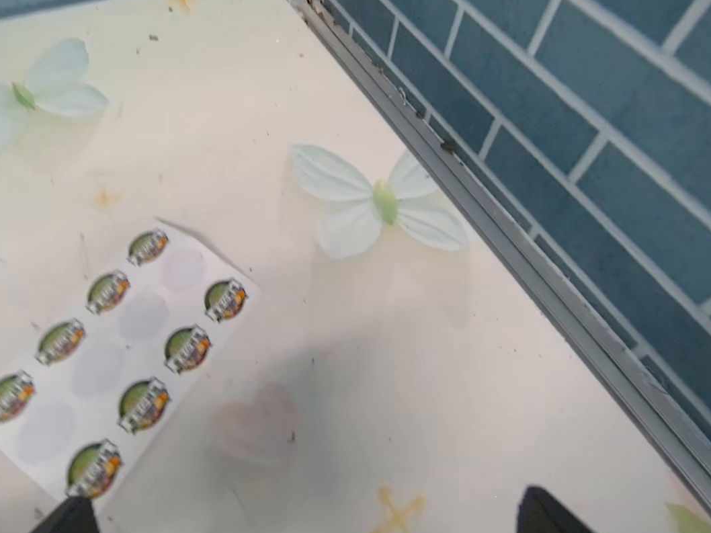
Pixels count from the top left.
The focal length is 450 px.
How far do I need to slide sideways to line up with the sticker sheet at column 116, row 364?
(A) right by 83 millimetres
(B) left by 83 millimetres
B

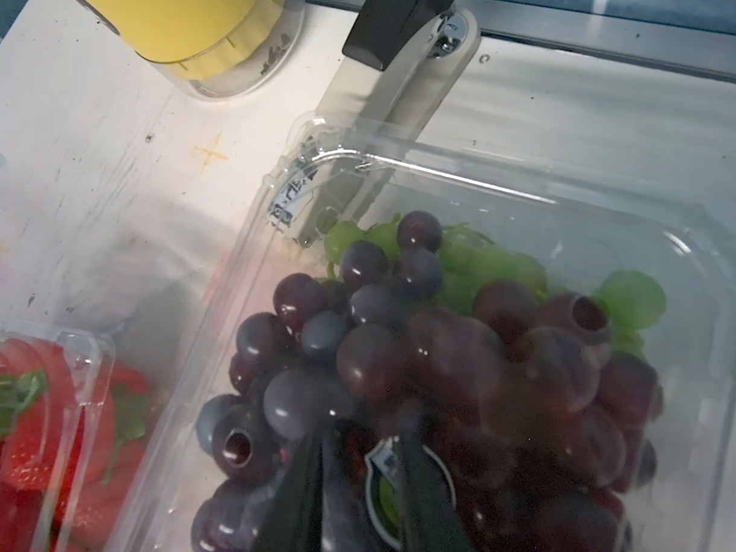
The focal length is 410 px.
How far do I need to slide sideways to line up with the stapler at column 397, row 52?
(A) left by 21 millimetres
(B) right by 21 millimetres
B

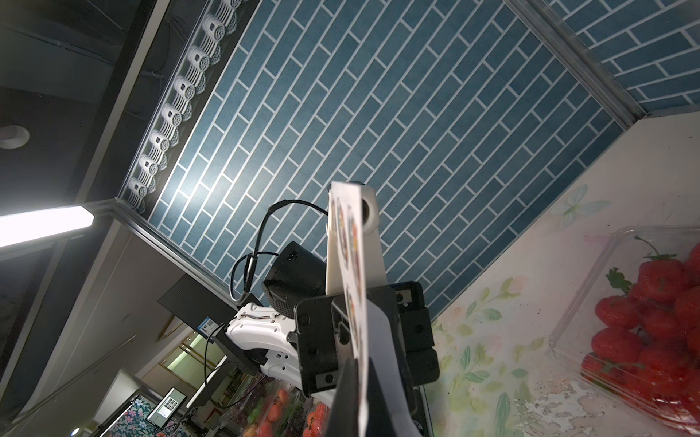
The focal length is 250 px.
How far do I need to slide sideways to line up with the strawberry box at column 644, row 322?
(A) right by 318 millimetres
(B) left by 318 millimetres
A

